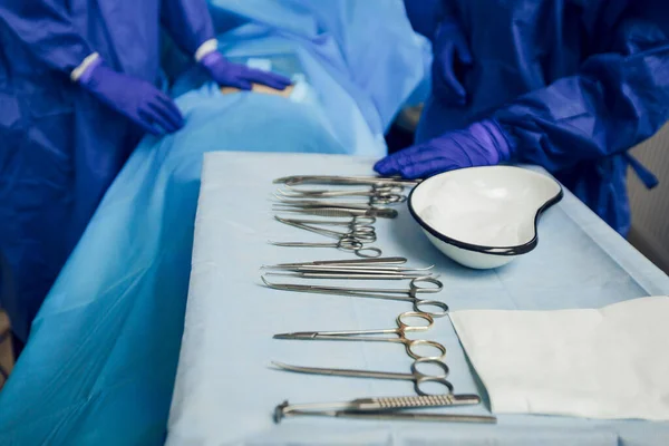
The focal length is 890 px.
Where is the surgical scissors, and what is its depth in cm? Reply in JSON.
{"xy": [377, 292], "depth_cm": 95.8}
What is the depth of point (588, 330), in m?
0.903
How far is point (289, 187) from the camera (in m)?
1.183
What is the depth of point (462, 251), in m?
0.972
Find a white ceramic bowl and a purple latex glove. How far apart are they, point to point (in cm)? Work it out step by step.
White ceramic bowl: at (483, 212), depth ≈ 109.4 cm
Purple latex glove: at (451, 152), depth ≈ 120.7 cm
Offset in the image plane ≈ 8.6 cm
Depth offset = 120.7 - 109.4 = 11.3 cm
Straight-line distance = √(offset in the image plane² + depth offset²) = √(8.6² + 11.3²) = 14.2 cm
